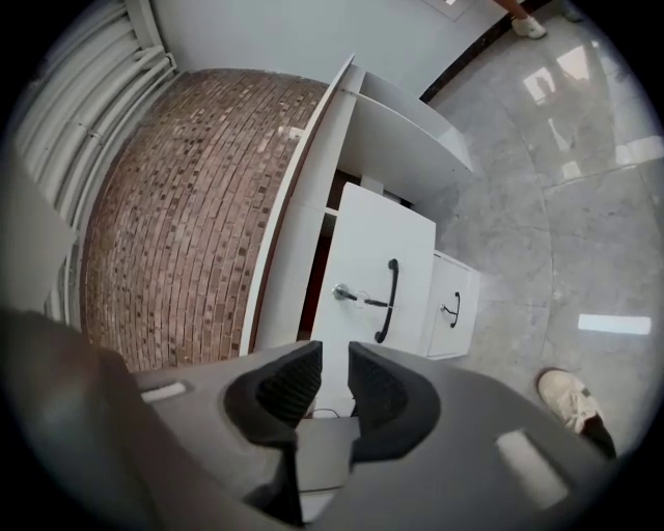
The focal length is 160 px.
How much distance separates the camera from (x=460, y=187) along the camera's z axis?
663 mm

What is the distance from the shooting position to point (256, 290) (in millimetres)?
222

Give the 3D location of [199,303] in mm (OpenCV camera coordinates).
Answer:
(-749, 219, 733)

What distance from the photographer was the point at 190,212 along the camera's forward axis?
0.735 m

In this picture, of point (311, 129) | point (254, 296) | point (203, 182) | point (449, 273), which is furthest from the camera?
point (203, 182)

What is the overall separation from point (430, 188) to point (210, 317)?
1509 mm

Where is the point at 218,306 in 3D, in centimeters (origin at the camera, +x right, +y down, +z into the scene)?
(-63.5, 23.4, 76.3)

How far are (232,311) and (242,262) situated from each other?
28.2cm

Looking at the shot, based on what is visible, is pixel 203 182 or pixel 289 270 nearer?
pixel 289 270

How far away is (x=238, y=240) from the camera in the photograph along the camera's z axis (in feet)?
2.660

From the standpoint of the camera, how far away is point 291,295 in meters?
0.295

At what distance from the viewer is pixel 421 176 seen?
0.748 meters

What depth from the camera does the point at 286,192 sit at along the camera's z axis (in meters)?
0.253

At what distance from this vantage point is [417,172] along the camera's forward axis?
73.1 centimetres

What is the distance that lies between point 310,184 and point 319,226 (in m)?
0.103

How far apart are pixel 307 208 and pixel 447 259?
1.496ft

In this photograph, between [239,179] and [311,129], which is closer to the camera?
[311,129]

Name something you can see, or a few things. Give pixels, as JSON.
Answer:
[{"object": "lock", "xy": [348, 295]}, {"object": "black handle", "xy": [394, 281]}]
